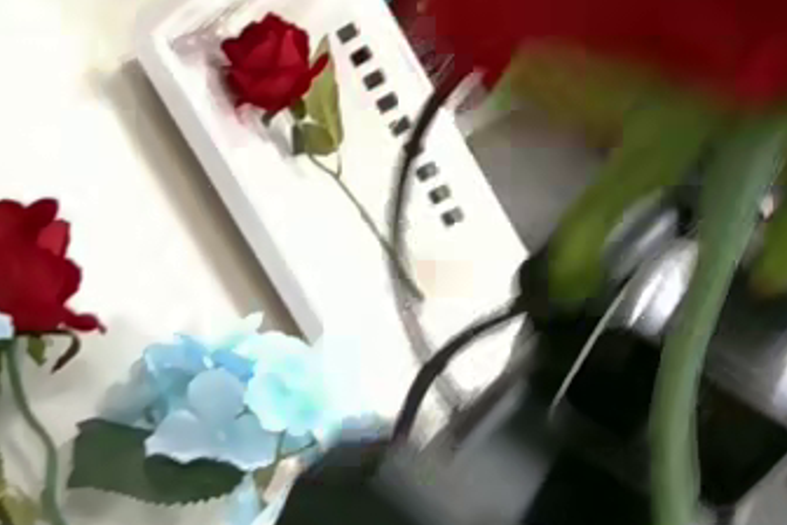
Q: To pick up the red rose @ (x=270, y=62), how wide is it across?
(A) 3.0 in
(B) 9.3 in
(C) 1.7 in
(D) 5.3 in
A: A
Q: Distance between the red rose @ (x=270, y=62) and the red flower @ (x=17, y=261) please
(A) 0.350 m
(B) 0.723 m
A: A
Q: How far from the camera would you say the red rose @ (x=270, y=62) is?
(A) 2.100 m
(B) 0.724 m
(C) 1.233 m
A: B
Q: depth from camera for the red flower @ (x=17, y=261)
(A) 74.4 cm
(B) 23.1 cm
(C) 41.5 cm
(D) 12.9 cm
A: C
